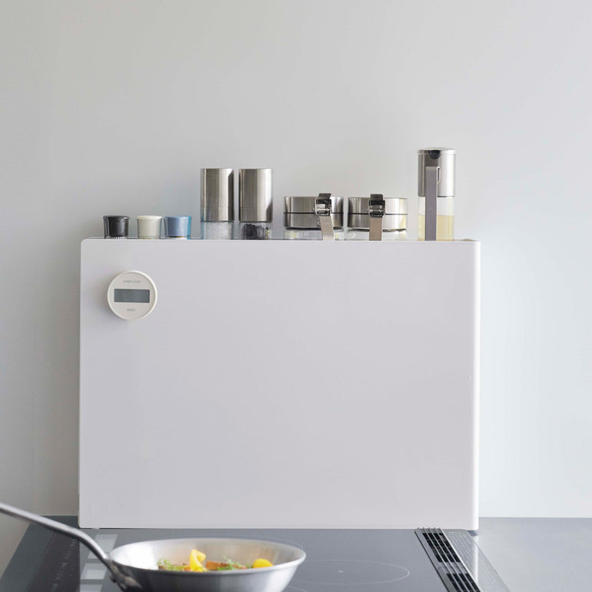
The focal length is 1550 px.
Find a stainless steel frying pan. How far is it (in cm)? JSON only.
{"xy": [180, 583], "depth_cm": 175.2}
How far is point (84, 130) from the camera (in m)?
2.286
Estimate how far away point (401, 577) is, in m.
1.944
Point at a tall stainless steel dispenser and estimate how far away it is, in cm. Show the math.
Pixel: (436, 194)
Edge pixels: (435, 239), (437, 149)
Span in the image = sqrt((437 - 435)^2 + (239 - 149)^2) = 90 px
Physical span: about 12.9 cm
Distance = focal length * physical span / span in the image = 1550 * 12.9 / 90 = 222.2 cm
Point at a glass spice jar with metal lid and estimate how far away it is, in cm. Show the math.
Pixel: (312, 216)
Edge pixels: (284, 222), (344, 210)
Span in the image = sqrt((344 - 284)^2 + (222 - 210)^2) = 61 px
Physical span: about 8.7 cm
Distance = focal length * physical span / span in the image = 1550 * 8.7 / 61 = 221.1 cm
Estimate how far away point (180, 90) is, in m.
2.281
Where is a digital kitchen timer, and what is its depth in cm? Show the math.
Pixel: (132, 295)
Edge pixels: (111, 310), (152, 280)
Span in the image = sqrt((152 - 111)^2 + (310 - 280)^2) = 51 px
Physical span: about 7.1 cm
Distance = focal length * physical span / span in the image = 1550 * 7.1 / 51 = 215.8 cm
